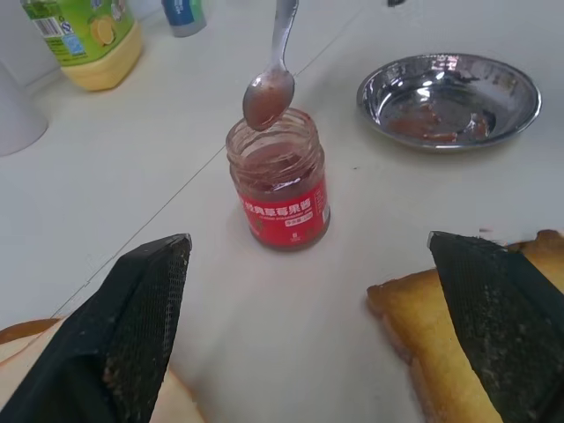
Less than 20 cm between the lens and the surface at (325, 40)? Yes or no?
no

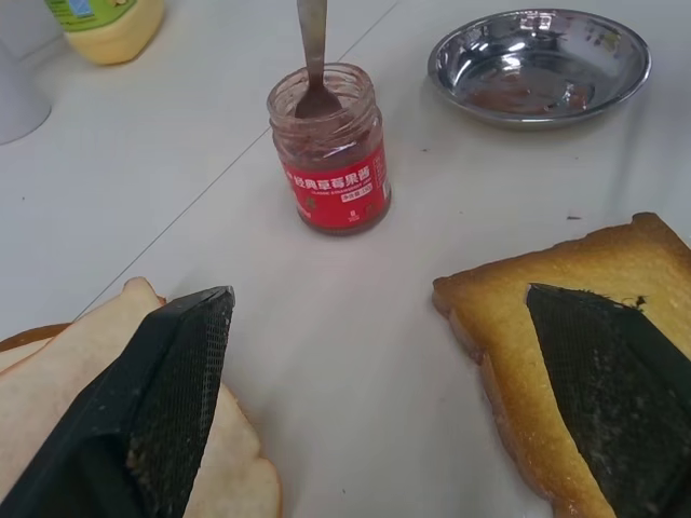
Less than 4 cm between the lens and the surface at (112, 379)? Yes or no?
no

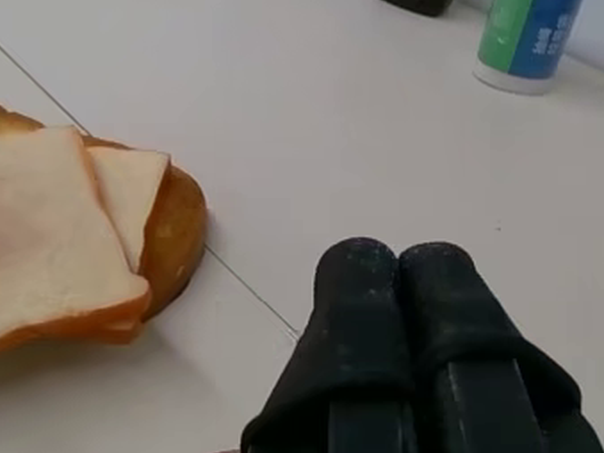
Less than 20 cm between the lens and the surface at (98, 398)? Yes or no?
no

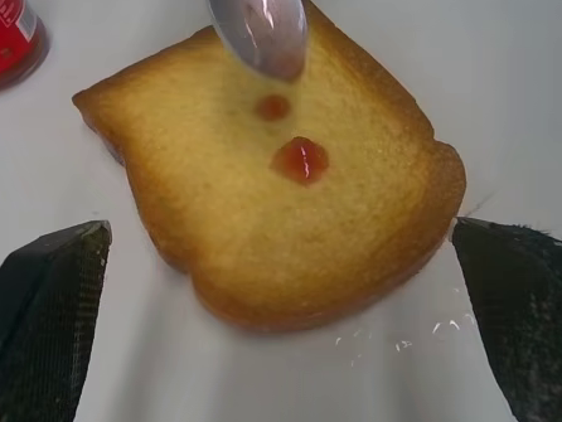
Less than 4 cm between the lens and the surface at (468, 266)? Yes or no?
no

